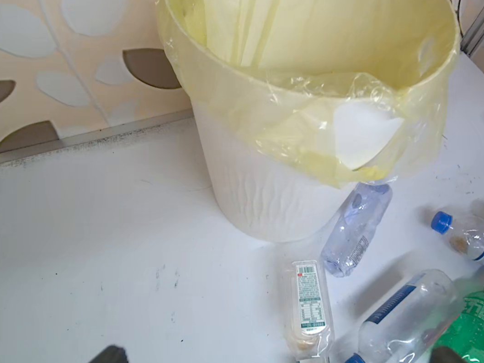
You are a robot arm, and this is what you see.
If this photo were placed immediately to the right of another photo, would the green bottle located at [476, 332] be closer to the join than to this photo's outer edge? -> no
Suppose the image is cut in two down the middle and only the left piece is saved. Is the white bottle located at [406, 324] in the saved piece? -> no
Is the white bottle located at [406, 324] farther from the right or left edge of the photo? -> left
Someone who gets it wrong says the green bottle located at [476, 332] is on which side of the gripper in the camera view, right or left? -> left
